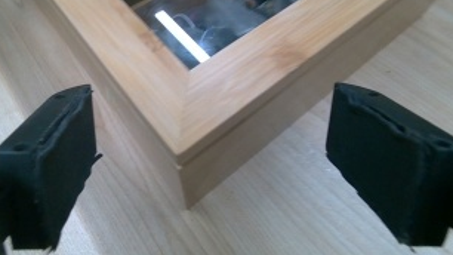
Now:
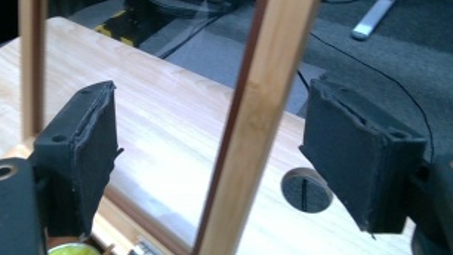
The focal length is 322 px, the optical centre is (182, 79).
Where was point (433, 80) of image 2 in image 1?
out of view
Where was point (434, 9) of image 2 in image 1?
out of view
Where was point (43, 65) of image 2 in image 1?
out of view
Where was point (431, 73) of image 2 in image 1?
out of view
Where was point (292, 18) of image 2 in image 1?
out of view
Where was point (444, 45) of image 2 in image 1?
out of view
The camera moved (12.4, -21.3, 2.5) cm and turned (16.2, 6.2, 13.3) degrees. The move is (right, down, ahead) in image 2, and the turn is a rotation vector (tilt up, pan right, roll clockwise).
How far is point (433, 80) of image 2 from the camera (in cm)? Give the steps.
Same point in image 1: out of view, so can't triangulate
Depth by eye ≈ 125.4 cm
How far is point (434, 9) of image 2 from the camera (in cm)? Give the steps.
Same point in image 1: out of view, so can't triangulate
Depth by eye ≈ 158.7 cm
